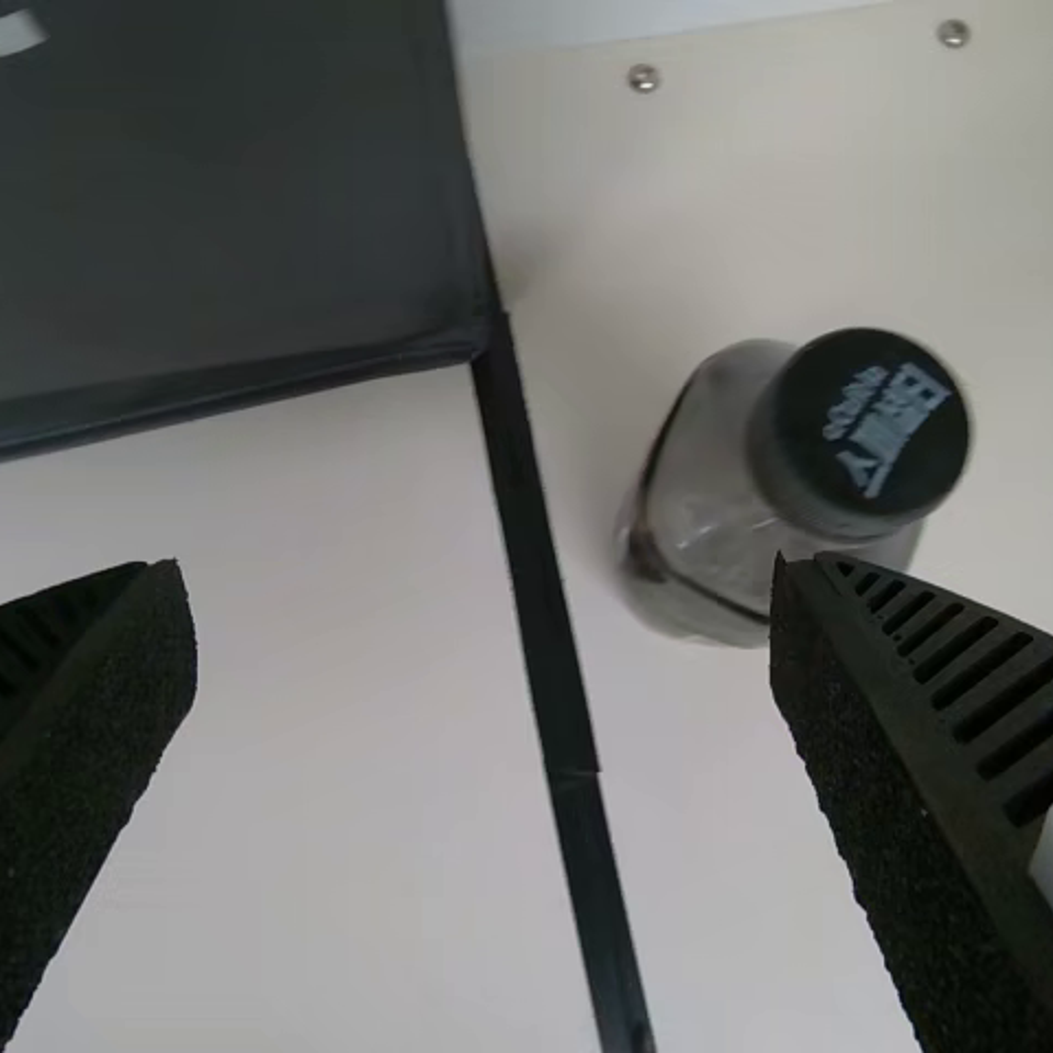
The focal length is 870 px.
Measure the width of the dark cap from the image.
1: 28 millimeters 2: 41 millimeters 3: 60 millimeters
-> 2: 41 millimeters
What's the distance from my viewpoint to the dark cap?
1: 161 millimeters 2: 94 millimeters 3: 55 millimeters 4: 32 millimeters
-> 1: 161 millimeters
